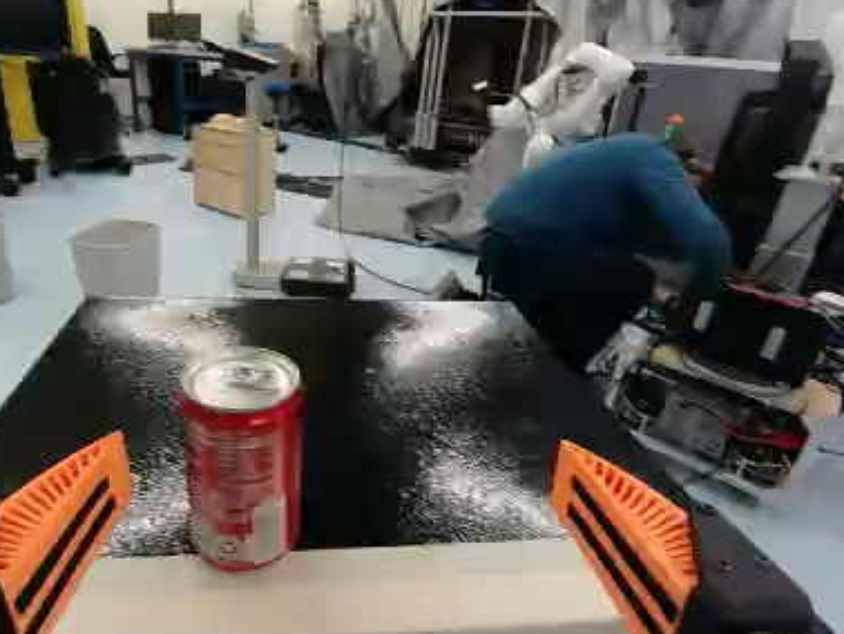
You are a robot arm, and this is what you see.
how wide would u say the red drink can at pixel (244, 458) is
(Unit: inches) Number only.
2.2
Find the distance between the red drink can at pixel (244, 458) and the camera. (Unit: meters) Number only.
0.261
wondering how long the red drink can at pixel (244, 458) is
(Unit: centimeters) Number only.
11.7
